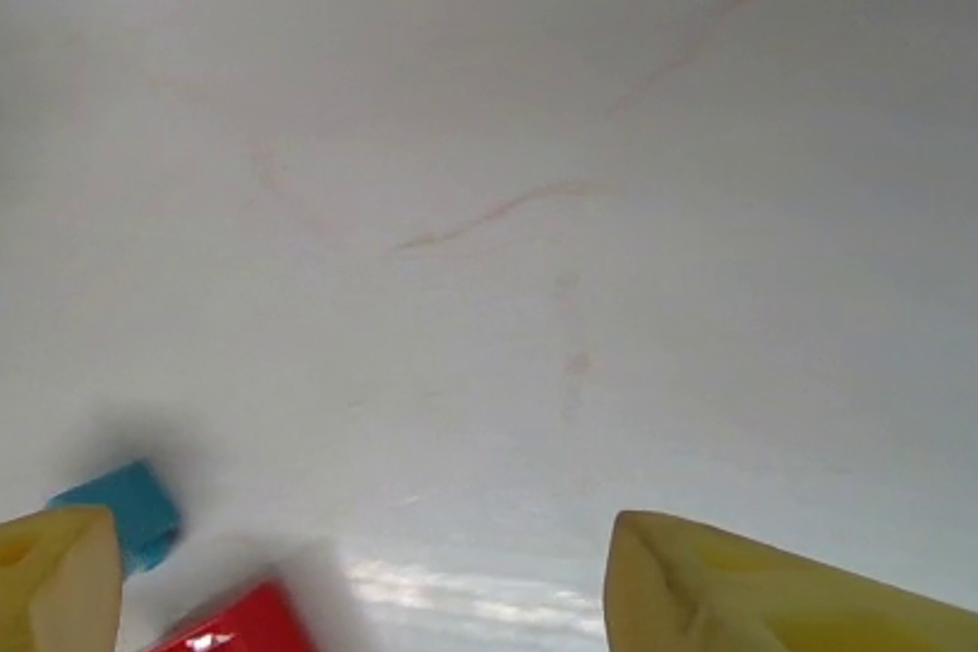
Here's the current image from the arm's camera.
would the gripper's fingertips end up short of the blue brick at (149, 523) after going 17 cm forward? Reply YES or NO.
NO
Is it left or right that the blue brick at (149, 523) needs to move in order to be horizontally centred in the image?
Right
